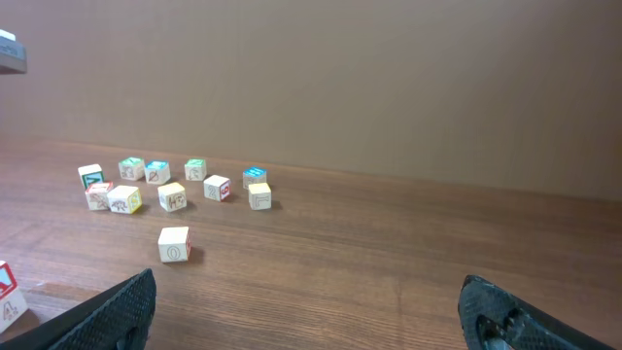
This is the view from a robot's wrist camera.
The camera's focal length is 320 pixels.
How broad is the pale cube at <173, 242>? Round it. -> 3cm
